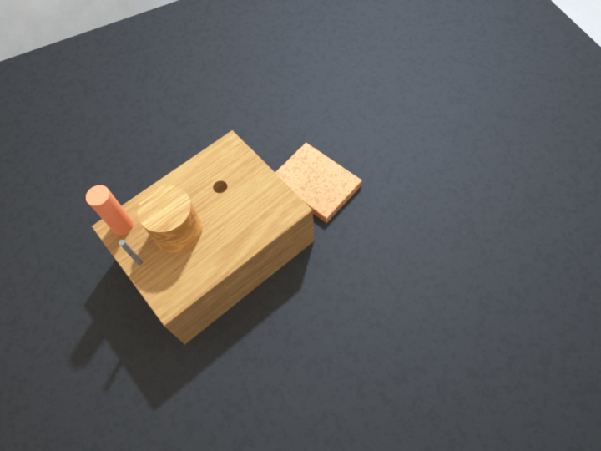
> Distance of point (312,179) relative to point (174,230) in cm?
17.2
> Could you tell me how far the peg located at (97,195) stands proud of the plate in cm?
5.3
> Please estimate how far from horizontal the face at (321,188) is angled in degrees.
0
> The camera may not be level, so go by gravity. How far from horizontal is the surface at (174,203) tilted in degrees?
0
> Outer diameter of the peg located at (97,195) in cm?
1.8
